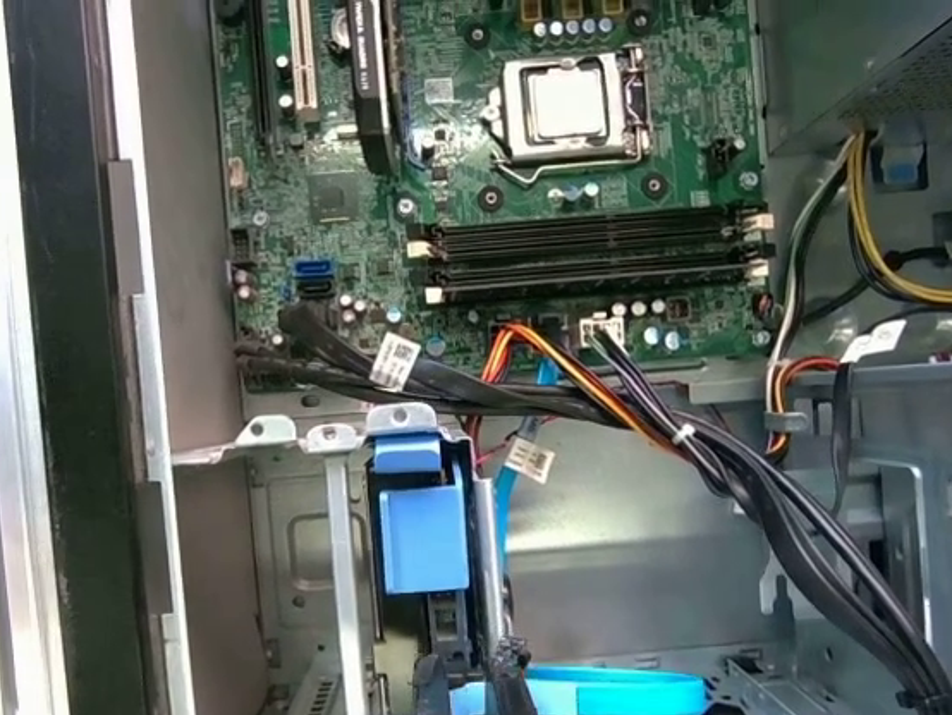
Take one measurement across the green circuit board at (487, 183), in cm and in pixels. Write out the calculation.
Physical span: about 24.4 cm
Endpoints: (227, 189), (761, 177)
Apparent span = sqrt((761 - 227)^2 + (189 - 177)^2) = 534 px
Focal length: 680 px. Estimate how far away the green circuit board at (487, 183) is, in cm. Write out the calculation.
Depth = focal length * physical span / apparent span = 680 * 24.4 / 534 = 31.1 cm
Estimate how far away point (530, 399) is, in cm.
25.2
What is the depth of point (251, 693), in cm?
28.7
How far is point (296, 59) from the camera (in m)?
0.300
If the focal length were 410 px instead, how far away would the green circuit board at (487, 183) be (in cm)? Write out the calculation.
Depth = focal length * physical span / apparent span = 410 * 24.4 / 534 = 18.7 cm
